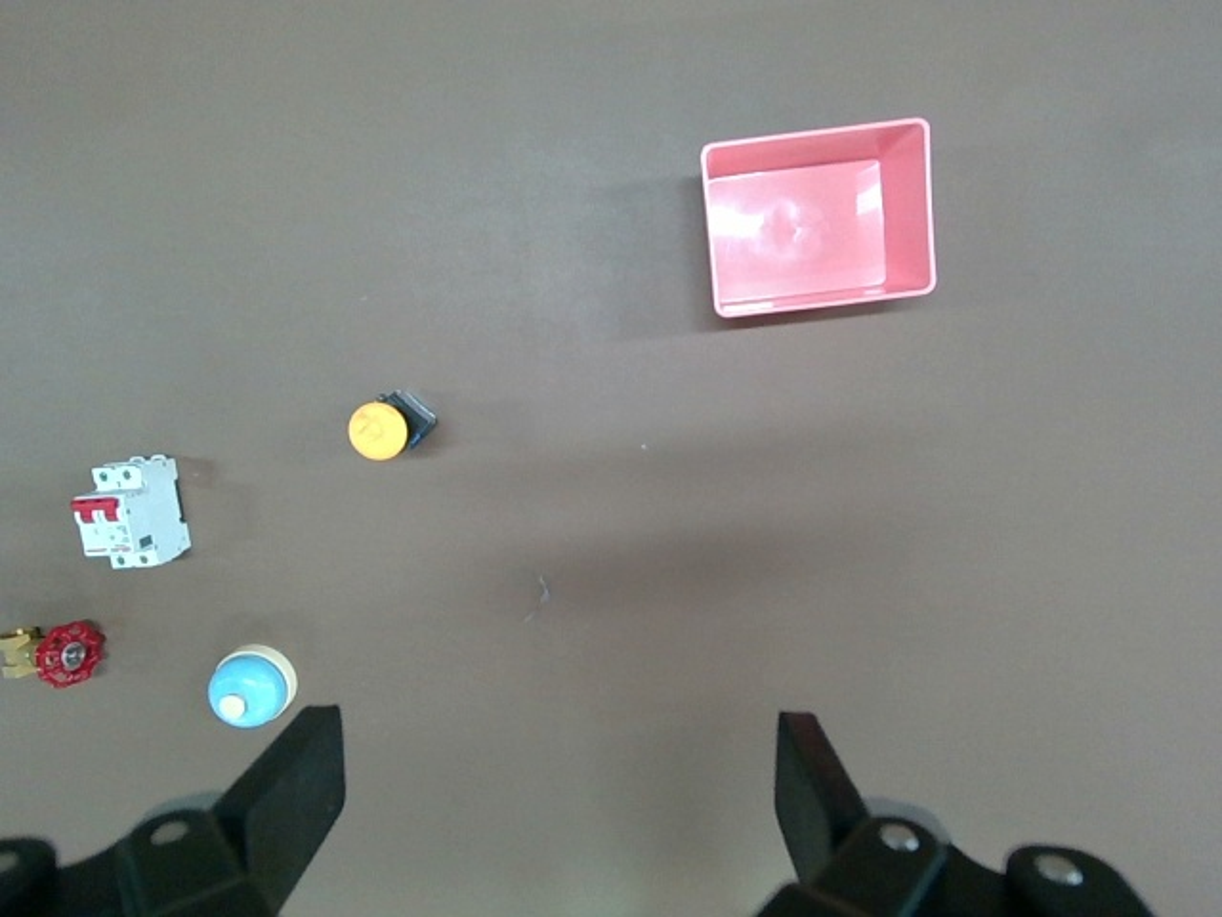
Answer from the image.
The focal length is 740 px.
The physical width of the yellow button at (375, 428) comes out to 3.9 cm.
